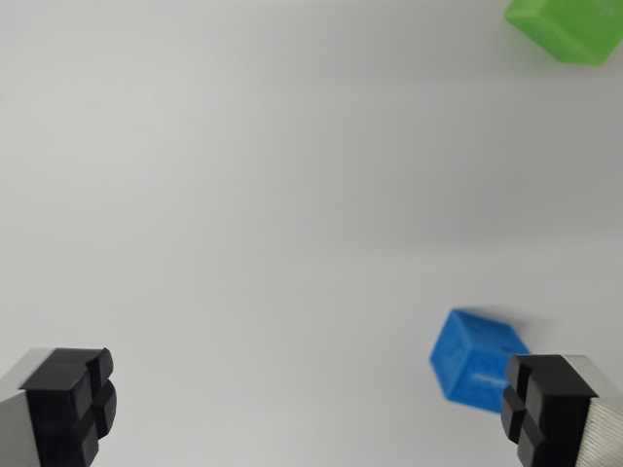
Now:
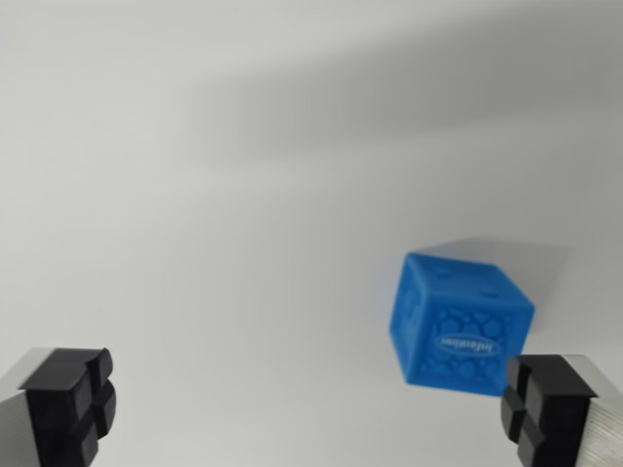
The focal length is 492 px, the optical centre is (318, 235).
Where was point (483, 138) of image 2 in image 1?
[515, 243]
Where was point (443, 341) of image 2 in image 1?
[475, 375]
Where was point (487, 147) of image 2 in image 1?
[517, 248]
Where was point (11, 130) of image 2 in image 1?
[202, 198]
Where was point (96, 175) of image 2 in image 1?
[253, 233]
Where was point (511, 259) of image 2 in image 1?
[520, 321]
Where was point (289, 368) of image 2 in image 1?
[354, 376]
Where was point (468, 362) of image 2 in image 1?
[488, 391]
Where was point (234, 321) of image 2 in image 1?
[323, 340]
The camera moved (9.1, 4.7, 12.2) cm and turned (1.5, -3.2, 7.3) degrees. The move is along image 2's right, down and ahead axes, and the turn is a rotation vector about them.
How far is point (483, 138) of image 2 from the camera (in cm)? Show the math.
In image 1: (515, 243)
Lens distortion: small
With the camera's turn undone = (515, 243) rotated by (-1.5, 3.2, -7.3) degrees = (548, 229)
Shift in y = 229 - 138 = 91 px
Pixels from centre = 229 - 235 = -6 px
Depth = (focal length * move down - pixels from centre * move ahead) / shift = (492 * 4.7 - (-6) * 12.2) / 91 = (2312.4 - (-73.2)) / 91 = 2385.6 / 91 = 26.2 cm
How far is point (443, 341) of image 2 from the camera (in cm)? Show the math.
In image 1: (475, 375)
Lens distortion: small
With the camera's turn undone = (475, 375) rotated by (-1.5, 3.2, -7.3) degrees = (525, 369)
Shift in x = 525 - 443 = 82 px
Pixels from centre = 525 - 318 = 207 px
Depth = (focal length * move right - pixels from centre * move ahead) / shift = (492 * 9.1 - 207 * 12.2) / 82 = (4477.2 - 2525.4) / 82 = 1951.8 / 82 = 23.8 cm
